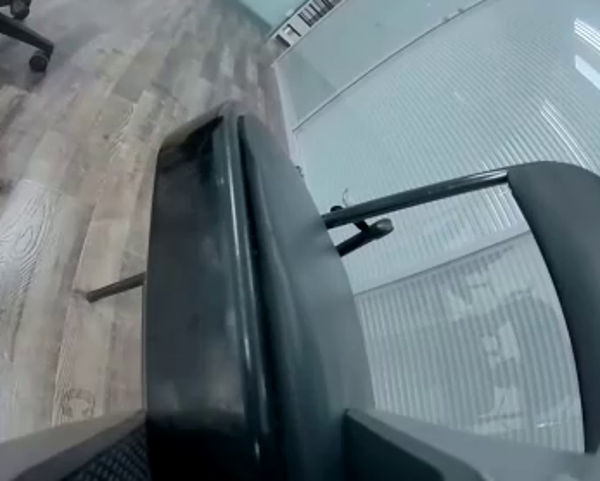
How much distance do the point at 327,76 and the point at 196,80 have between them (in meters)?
0.827

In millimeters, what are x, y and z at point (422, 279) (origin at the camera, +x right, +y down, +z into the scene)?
(397, 114, 812)

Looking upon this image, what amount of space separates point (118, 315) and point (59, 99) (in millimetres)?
659

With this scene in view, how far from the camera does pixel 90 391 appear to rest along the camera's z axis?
13.30 inches

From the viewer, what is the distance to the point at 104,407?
343mm

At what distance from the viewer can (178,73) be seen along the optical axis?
1038 mm

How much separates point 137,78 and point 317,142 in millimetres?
910

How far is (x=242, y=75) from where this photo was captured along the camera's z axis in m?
1.559

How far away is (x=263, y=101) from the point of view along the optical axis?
1600 mm

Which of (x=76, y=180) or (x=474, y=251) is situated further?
(x=474, y=251)

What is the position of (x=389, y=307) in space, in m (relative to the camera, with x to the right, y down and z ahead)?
(0.308, 0.216, 0.853)

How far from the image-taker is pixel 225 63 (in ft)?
4.779

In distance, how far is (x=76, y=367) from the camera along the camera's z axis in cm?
34.0

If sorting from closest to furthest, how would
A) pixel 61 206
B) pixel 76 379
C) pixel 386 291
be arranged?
pixel 76 379 < pixel 61 206 < pixel 386 291

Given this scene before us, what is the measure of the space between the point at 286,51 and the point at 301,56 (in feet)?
1.193

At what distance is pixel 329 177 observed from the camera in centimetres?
126.4

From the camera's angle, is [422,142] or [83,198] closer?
[83,198]

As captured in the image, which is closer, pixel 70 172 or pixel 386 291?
pixel 70 172

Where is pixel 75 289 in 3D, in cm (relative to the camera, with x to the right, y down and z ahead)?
(-45.5, 8.4, 40.4)

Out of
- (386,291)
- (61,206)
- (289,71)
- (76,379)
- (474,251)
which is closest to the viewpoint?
(76,379)

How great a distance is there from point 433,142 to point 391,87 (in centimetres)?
42.8

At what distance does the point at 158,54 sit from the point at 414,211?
1267mm

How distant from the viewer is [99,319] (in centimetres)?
41.9
